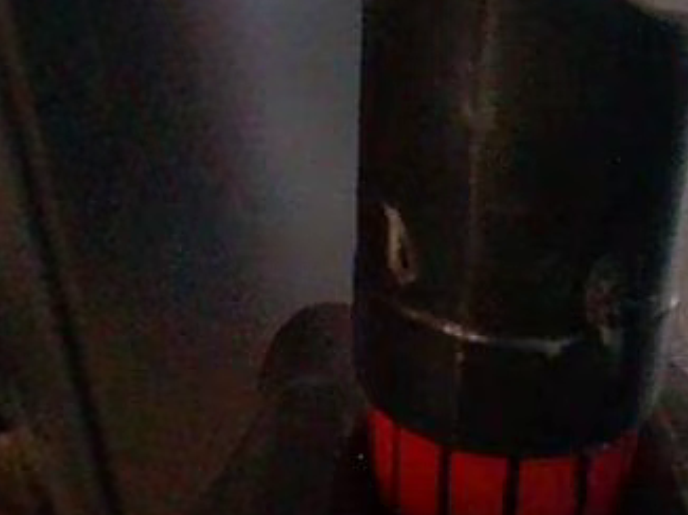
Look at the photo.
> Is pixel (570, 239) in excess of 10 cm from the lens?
No
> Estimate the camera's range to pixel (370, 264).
Somewhere near 6.1 cm.
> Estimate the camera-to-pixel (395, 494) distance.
That's 6.5 cm.
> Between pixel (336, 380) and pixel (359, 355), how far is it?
Estimated: 0.8 cm.
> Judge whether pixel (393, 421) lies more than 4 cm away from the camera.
Yes
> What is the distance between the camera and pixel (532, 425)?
Looks like 5.8 cm.
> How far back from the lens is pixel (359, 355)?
Estimated at 6.5 cm.
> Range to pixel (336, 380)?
Pixel (336, 380) sits about 7.1 cm away.
